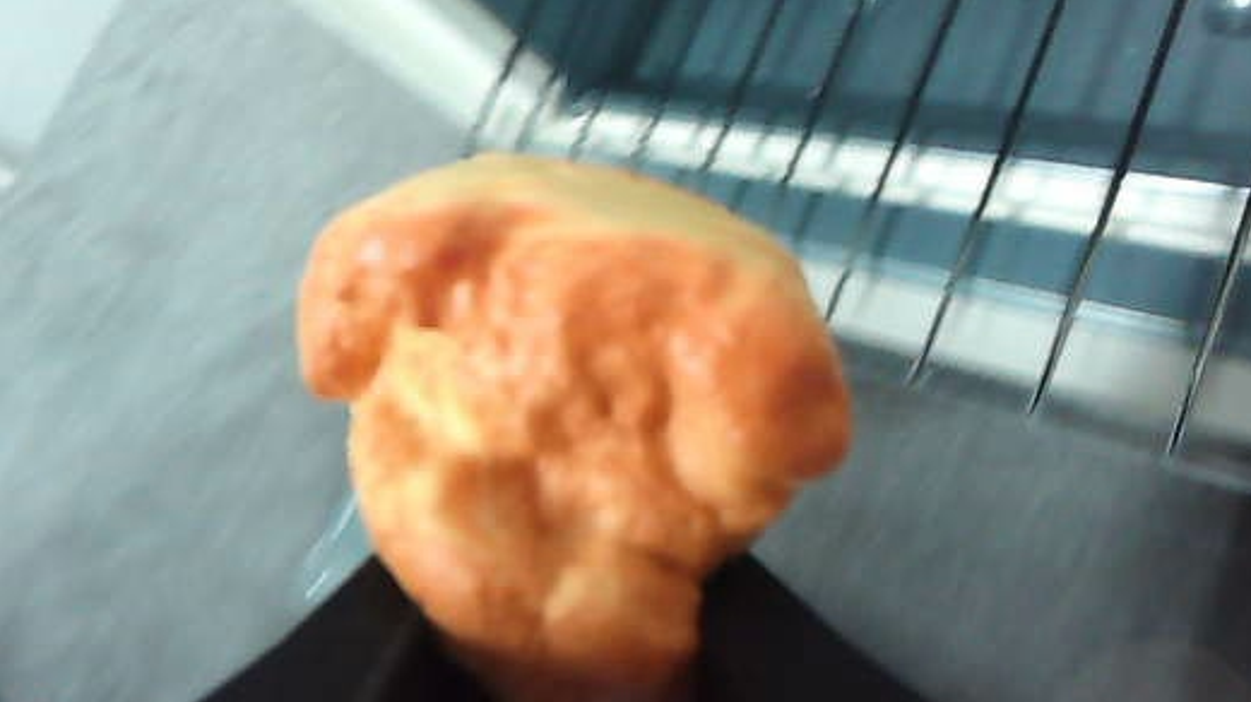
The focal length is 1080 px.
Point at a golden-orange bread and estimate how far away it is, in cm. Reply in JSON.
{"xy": [585, 366], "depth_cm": 8.4}
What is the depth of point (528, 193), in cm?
9.8
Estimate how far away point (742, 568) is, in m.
0.097
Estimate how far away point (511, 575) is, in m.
0.083
